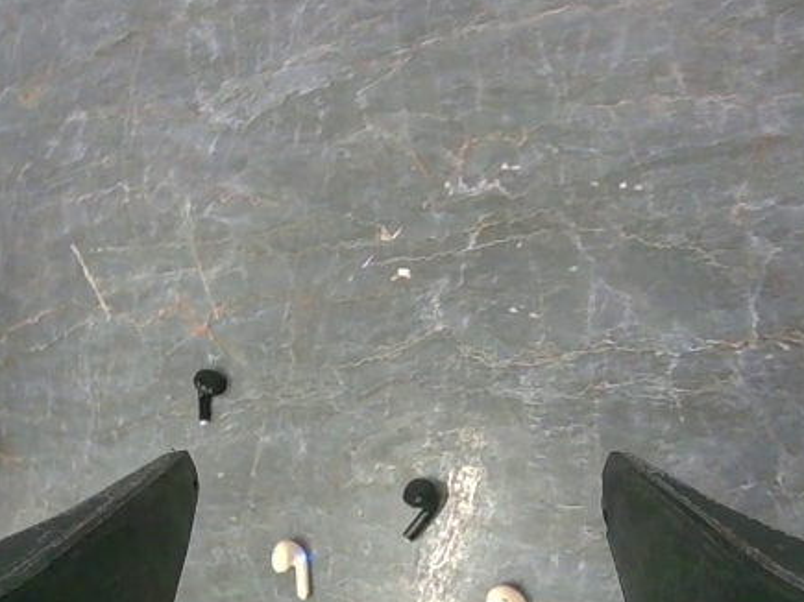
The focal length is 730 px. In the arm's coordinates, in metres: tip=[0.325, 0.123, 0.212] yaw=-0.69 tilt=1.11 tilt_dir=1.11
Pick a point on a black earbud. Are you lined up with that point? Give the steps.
Black earbud: pixel (424, 493)
Going straight down, the gripper lands at: (585, 492)
Offset right in the image ≈ -0.077 m
Offset up in the image ≈ 0.000 m
Image right, in the arm's axes = (cos(yaw), sin(yaw)) = (cos(-0.69), sin(-0.69)) = (0.771, -0.637)
Image up, in the arm's axes = (-sin(yaw), cos(yaw)) = (0.637, 0.771)
Move = offset right × image right + offset up × image up = -0.077 × (0.771, -0.637) + 0.000 × (0.637, 0.771) = (-0.059, 0.049) m
Target = tip + move = (0.325, 0.123) + (-0.059, 0.049) = (0.266, 0.172) m
Distance to move = √((-0.059)² + 0.049²) = 0.077 m
Lined up (within 0.02 m)? 0.077 ≥ 0.02, so no
